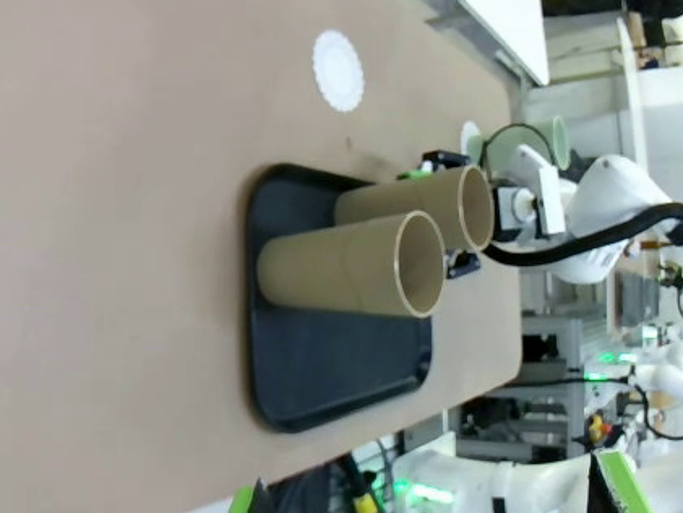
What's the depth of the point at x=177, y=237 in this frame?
The point at x=177, y=237 sits 18.5 inches from the camera.
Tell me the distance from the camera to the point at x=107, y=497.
The point at x=107, y=497 is at a depth of 15.7 inches.
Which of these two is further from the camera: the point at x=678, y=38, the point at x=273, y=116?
Out of the point at x=678, y=38 and the point at x=273, y=116, the one further from the camera is the point at x=678, y=38.
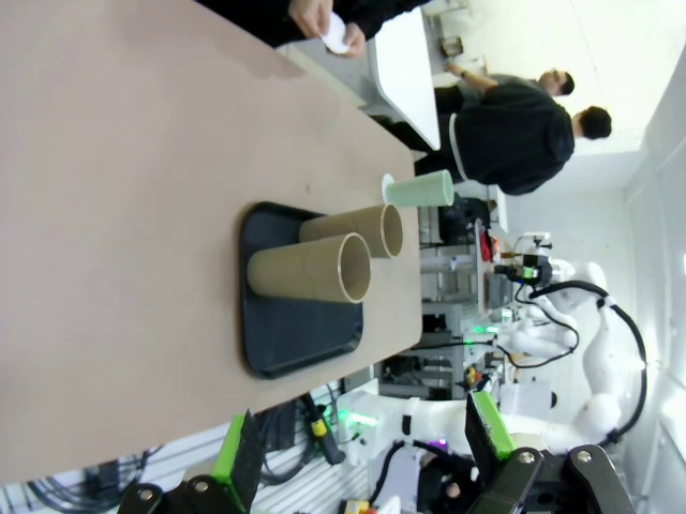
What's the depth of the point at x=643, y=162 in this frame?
The point at x=643, y=162 sits 115.1 inches from the camera.
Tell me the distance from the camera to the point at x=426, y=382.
The point at x=426, y=382 is at a depth of 114.6 inches.
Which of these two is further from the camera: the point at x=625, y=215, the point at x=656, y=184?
Out of the point at x=625, y=215 and the point at x=656, y=184, the one further from the camera is the point at x=625, y=215.
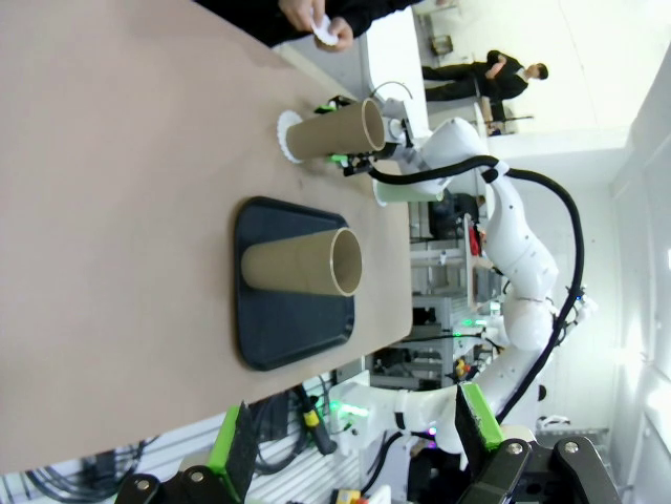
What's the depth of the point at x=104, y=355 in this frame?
The point at x=104, y=355 sits 13.5 inches from the camera.
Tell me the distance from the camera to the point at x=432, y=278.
The point at x=432, y=278 is at a depth of 130.2 inches.
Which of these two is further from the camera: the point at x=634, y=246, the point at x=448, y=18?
Out of the point at x=634, y=246 and the point at x=448, y=18, the one further from the camera is the point at x=448, y=18.
